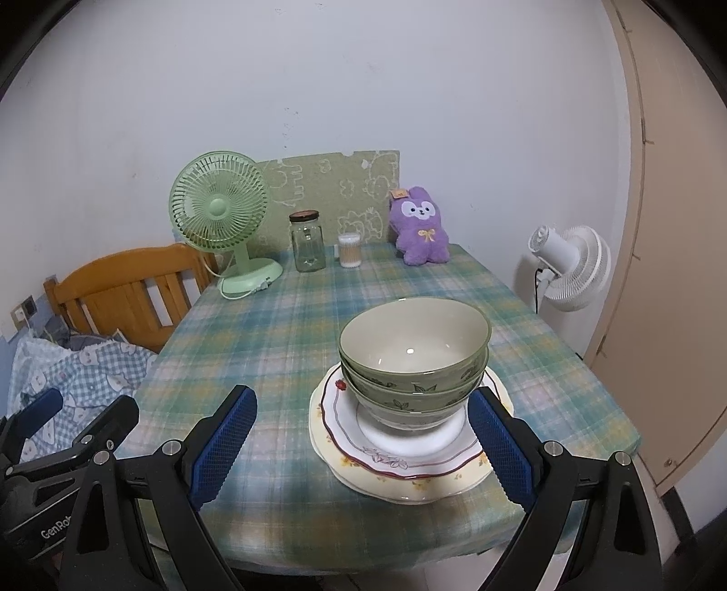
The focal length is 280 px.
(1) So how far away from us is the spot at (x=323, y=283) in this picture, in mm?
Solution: 610 millimeters.
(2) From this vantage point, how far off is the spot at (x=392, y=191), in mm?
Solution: Looks like 695 millimeters.
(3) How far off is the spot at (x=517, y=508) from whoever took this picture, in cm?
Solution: Somewhere near 18.3 centimeters.
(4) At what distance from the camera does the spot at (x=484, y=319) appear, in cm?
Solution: Around 21.9 centimeters.
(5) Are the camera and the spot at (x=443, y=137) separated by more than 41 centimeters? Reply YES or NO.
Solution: YES
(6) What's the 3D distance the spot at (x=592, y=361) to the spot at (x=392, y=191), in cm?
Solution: Roughly 130.5 centimeters in a straight line.
